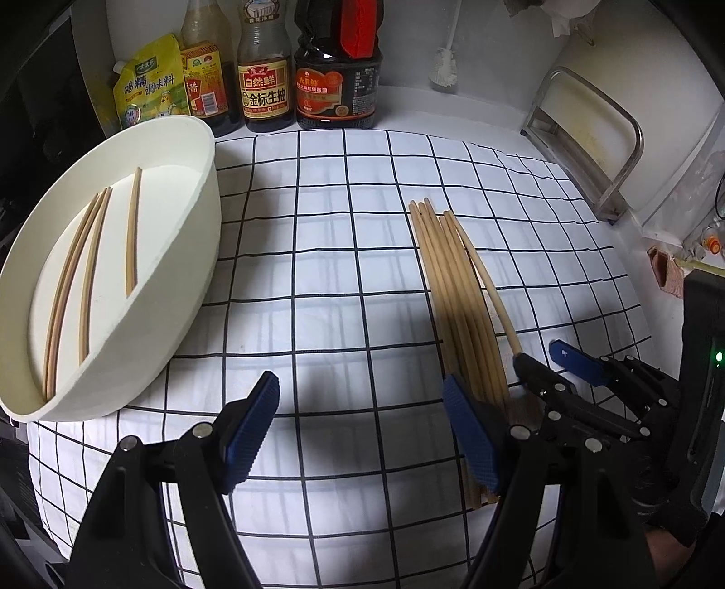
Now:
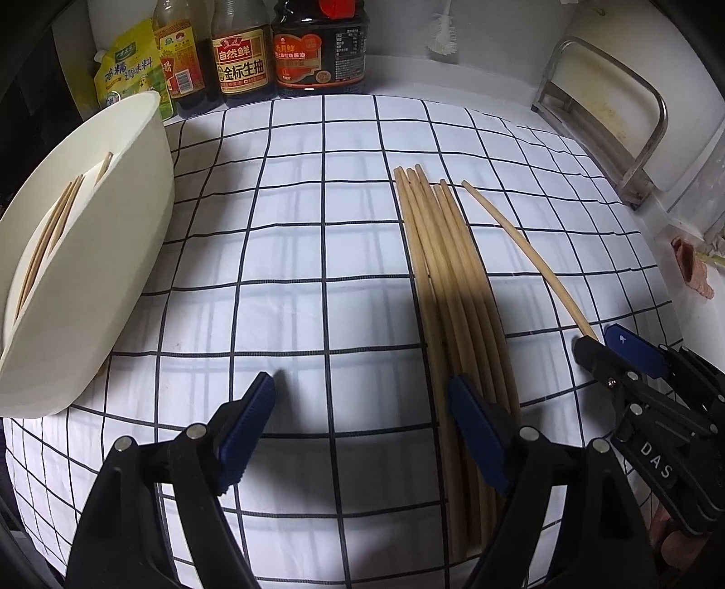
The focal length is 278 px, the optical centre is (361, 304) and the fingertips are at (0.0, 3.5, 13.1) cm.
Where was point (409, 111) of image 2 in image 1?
[417, 147]
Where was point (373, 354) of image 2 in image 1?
[402, 349]
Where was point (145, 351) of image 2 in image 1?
[209, 353]
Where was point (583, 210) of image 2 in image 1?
[561, 231]
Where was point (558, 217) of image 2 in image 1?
[539, 239]
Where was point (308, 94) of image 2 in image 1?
[329, 127]
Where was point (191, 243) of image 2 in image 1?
[243, 262]
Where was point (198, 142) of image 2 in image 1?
[231, 166]
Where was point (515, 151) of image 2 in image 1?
[505, 181]
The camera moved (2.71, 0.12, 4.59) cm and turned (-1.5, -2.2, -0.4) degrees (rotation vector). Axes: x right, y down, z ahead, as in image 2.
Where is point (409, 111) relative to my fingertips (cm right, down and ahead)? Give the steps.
In image 1: (417, 147)
Lens distortion: too large to triangulate
Estimated depth ≈ 20.3 cm
Right of the camera ≈ 4.3 cm
Down from the camera ≈ -17.3 cm
From the fingertips = (right, down, depth) - fingertips = (4.3, -17.3, 20.3) - (0.0, 3.5, 13.1) = (4.3, -20.8, 7.2) cm
Between the fingers? no
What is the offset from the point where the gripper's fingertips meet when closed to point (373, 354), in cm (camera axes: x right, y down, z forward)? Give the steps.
In image 1: (402, 349)
Lens distortion: small
Without the rotation = (402, 349) rotated by (1.5, 2.2, 0.4) degrees = (413, 342)
Disparity in x = 413 - 373 = 40 px
Pixels from centre = 413 - 361 = 52 px
Depth = (focal length * move right - pixels from centre * move ahead) / disparity = (278 * 2.71 - 52 * 4.59) / 40 = (753.38 - 238.68) / 40 = 514.7 / 40 = 12.9 cm
Right of the camera = (x - centre x) * depth / focal length = (373 - 361) * 12.9 / 278 = 0.6 cm
Down from the camera = (y - centre y) * depth / focal length = (354 - 304) * 12.9 / 278 = 2.3 cm
From the fingertips = (right, down, depth) - fingertips = (0.6, 2.3, 12.9) - (0.0, 3.5, 13.1) = (0.6, -1.2, -0.2) cm
Between the fingers? maybe
